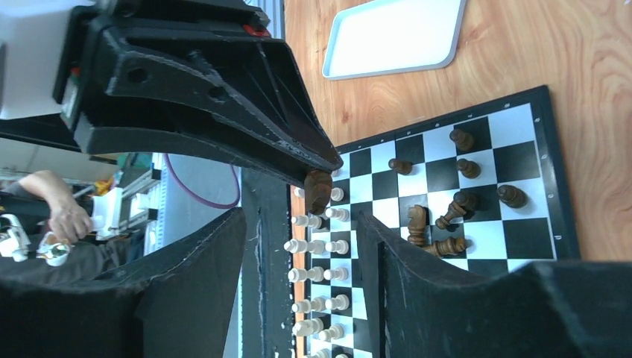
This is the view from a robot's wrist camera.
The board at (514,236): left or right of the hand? Right
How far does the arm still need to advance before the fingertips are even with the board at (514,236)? Approximately 4.7 cm
